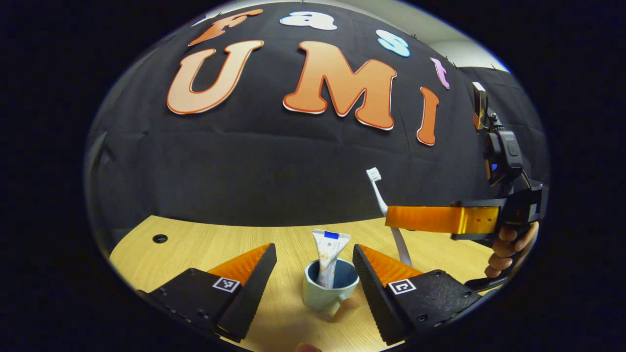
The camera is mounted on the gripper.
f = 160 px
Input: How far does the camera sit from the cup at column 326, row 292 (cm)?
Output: 15.5 cm
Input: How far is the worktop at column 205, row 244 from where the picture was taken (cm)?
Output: 31.1 cm
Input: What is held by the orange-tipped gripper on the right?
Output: It is a white toothbrush.
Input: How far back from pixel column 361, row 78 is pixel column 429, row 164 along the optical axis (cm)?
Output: 19.8 cm
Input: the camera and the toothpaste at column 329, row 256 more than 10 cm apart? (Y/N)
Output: Y
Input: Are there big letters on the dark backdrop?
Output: Yes, there are.
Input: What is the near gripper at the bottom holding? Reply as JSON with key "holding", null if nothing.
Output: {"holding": null}
